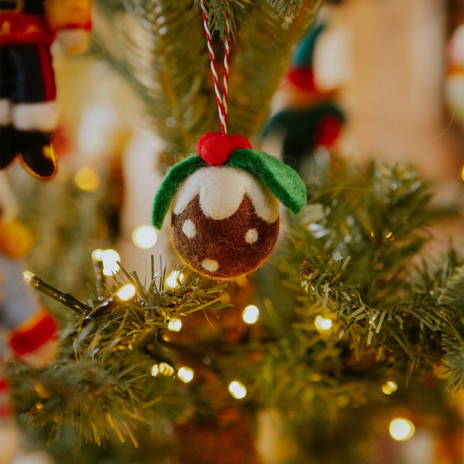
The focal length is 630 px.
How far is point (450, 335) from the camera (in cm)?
25.4
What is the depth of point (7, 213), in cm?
32.2
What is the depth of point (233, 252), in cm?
24.2
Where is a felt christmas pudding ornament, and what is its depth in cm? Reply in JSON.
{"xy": [227, 206], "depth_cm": 23.8}
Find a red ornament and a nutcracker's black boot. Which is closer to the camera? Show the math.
Red ornament: pixel (219, 147), depth: about 24.5 cm
Nutcracker's black boot: pixel (36, 153), depth: about 27.0 cm
Compare the depths: 24.5 < 27.0
Answer: red ornament
